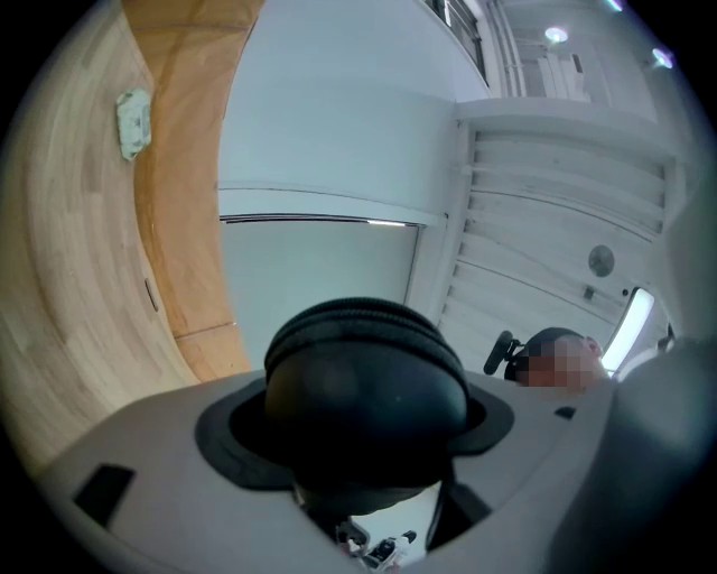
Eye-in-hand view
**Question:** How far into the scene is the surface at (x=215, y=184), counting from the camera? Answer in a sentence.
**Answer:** The distance from the camera to the surface at (x=215, y=184) is 410 millimeters.

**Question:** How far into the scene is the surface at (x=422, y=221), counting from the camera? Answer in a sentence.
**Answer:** The distance from the camera to the surface at (x=422, y=221) is 1216 millimeters.

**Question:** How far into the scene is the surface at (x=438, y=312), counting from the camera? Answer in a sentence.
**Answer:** The distance from the camera to the surface at (x=438, y=312) is 1799 millimeters.

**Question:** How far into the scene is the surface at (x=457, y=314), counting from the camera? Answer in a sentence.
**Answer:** The distance from the camera to the surface at (x=457, y=314) is 1719 millimeters.

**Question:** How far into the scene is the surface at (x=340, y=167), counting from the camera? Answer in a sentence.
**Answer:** The distance from the camera to the surface at (x=340, y=167) is 696 millimeters.

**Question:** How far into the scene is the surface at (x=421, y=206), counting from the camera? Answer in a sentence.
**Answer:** The distance from the camera to the surface at (x=421, y=206) is 1164 millimeters.

